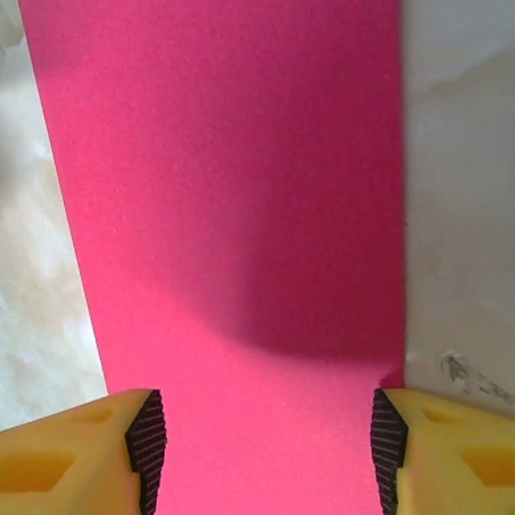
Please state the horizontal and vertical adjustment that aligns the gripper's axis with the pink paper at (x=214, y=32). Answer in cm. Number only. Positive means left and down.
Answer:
(+1.0, -6.2)
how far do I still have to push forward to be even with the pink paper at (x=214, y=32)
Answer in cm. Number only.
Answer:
2.8
